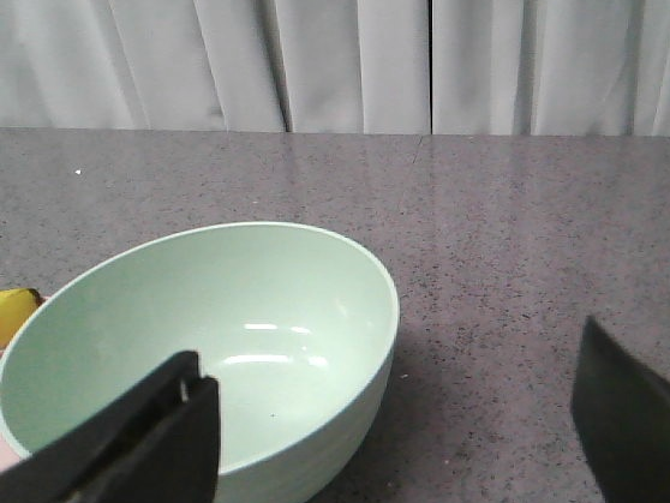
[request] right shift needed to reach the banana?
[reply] No
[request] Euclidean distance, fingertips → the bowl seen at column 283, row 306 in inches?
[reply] The distance from the fingertips to the bowl is 11.7 inches.
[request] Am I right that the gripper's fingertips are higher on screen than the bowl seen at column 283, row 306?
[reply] No.
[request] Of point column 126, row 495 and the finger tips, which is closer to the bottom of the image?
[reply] Point column 126, row 495 is nearer the bottom of the image than the finger tips.
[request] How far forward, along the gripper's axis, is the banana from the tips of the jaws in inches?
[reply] The forward offset of the banana from the gripper's fingertips along the gripper's axis is 11.3 inches.
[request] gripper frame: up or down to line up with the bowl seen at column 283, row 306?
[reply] In gripper coordinates, the vertical direction toward the bowl seen at column 283, row 306 is down.
